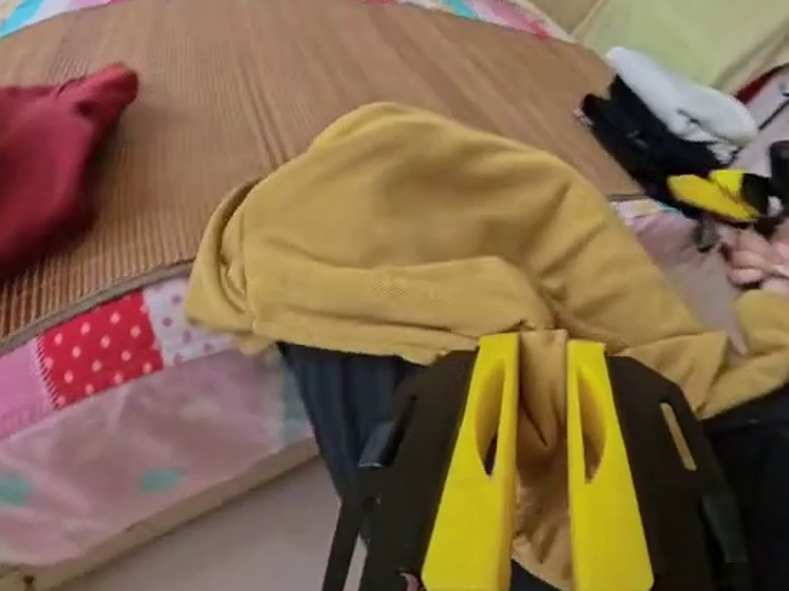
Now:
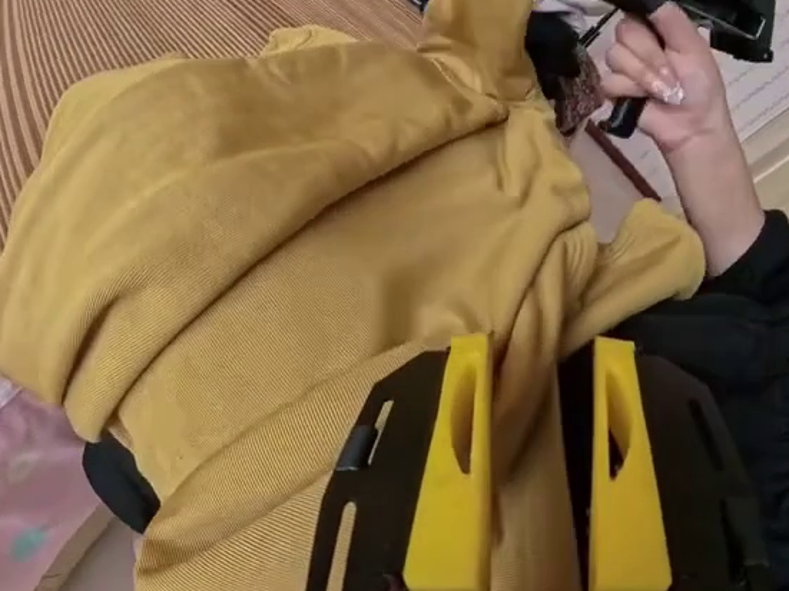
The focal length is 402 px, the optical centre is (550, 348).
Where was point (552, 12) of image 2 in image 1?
[699, 142]
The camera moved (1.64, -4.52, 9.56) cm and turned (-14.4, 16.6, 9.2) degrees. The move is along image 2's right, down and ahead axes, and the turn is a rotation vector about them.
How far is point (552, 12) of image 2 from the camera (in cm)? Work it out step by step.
In image 1: (699, 142)
Lens distortion: too large to triangulate
Depth ≈ 60.4 cm
